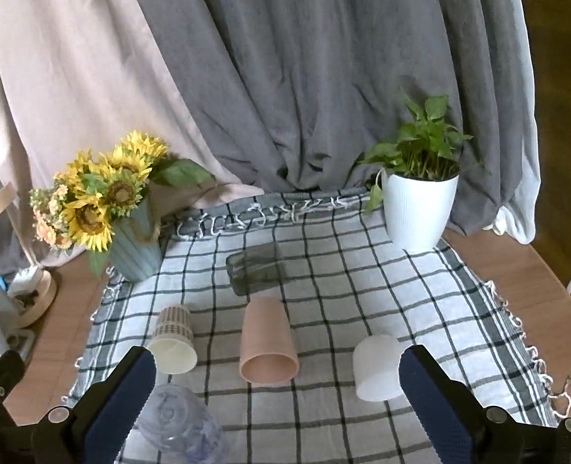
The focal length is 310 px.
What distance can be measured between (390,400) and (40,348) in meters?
0.644

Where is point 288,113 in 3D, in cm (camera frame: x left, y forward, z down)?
(-0.6, 57.7, -22.9)

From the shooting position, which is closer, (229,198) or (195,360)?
(195,360)

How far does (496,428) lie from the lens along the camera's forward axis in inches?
2.19

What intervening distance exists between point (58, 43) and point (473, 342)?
89.2 cm

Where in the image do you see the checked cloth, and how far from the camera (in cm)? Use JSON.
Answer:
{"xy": [322, 420], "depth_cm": 32.5}

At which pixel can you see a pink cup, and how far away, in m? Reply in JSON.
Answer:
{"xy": [268, 341], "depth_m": 0.357}

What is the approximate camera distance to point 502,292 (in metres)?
0.438

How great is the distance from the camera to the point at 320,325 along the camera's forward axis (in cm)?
44.8

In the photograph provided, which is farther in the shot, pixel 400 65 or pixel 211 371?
pixel 400 65

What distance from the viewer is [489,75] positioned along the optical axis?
389mm

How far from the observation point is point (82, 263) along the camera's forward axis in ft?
2.237

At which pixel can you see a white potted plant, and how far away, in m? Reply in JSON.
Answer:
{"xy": [419, 209], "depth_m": 0.488}

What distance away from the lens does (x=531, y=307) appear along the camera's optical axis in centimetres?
39.9

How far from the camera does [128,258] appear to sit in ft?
1.769

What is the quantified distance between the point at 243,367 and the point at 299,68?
0.511 meters

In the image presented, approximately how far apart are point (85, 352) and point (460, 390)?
57.1 cm

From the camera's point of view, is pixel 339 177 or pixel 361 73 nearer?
pixel 361 73

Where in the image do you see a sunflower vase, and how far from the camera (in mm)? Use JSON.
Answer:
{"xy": [135, 246], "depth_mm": 533}

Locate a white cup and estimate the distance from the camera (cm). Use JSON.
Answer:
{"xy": [376, 368], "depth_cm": 31.4}

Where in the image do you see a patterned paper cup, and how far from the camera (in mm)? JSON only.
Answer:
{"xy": [173, 341], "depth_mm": 375}

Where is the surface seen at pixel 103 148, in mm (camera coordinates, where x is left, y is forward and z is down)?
(380, 566, -184)

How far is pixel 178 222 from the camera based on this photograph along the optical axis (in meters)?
0.678
